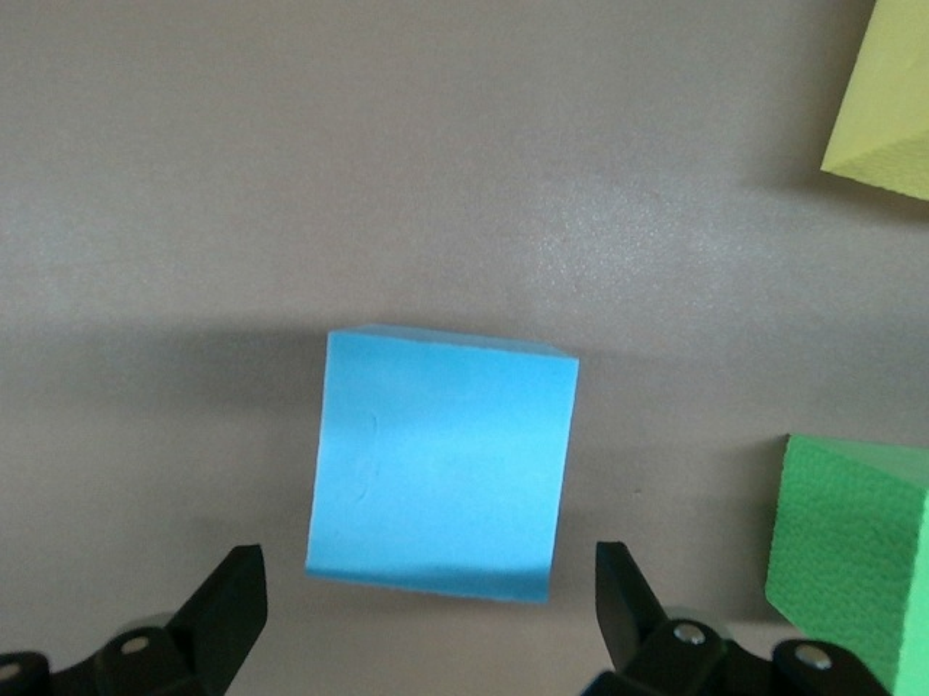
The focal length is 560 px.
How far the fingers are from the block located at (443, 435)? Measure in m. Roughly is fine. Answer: 0.05
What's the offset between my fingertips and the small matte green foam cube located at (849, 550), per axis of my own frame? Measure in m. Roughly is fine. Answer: 0.12 to the right, 0.00 up, 0.00 back
